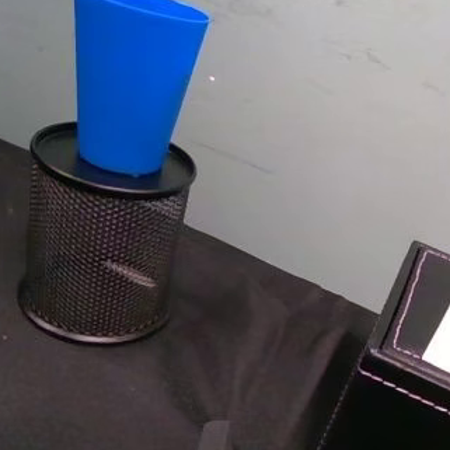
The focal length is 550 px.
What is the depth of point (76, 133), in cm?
30.5
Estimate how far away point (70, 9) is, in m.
0.73
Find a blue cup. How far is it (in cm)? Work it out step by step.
Position in the image: (140, 37)
Opposite edges: (76, 66), (182, 96)
Apparent size = √((182 - 76)² + (96 - 66)²) = 110 px
Physical size ≈ 5.0 cm
Distance = focal length × physical size / apparent size = 550 × 5.0 / 110 = 25.0 cm
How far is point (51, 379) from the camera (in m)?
0.28
